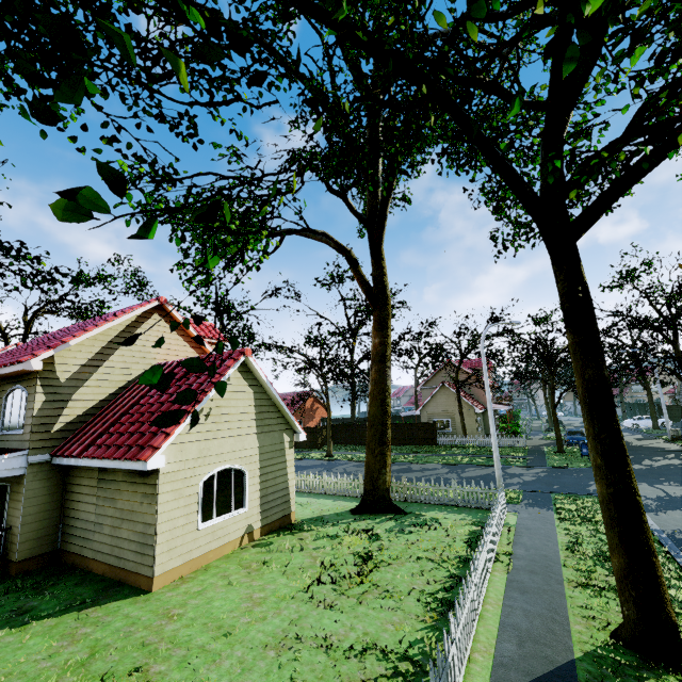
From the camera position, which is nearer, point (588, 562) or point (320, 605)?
point (320, 605)

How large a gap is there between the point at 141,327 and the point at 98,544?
26.2 ft

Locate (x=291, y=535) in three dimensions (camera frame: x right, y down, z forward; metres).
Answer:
(-1.76, 6.89, 12.08)

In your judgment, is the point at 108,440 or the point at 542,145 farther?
the point at 108,440

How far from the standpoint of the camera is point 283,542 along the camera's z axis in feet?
36.9

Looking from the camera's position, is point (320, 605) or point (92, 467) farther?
point (92, 467)

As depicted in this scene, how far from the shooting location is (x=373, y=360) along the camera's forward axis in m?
15.7

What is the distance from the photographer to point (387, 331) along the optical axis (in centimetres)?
1583

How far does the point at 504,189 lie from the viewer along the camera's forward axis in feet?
56.1

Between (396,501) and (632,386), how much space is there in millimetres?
84894

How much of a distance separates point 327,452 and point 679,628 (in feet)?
89.7

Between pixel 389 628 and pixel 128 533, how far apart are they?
7.37m

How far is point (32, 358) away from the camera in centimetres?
1095

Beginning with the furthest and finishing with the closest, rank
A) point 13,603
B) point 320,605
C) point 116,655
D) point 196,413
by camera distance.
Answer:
1. point 13,603
2. point 320,605
3. point 116,655
4. point 196,413

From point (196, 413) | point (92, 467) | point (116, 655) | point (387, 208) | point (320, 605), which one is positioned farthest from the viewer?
point (387, 208)

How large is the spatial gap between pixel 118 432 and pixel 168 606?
510 centimetres

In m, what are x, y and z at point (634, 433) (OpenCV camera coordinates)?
(33.20, 10.42, 38.56)

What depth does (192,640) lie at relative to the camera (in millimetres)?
6746

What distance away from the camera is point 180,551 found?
945 centimetres

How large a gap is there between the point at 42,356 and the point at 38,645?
7980 millimetres

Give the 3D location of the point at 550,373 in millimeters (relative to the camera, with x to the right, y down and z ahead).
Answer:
(17271, 2681, 28125)

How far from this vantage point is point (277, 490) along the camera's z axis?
13148mm

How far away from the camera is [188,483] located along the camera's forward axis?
9.93 metres
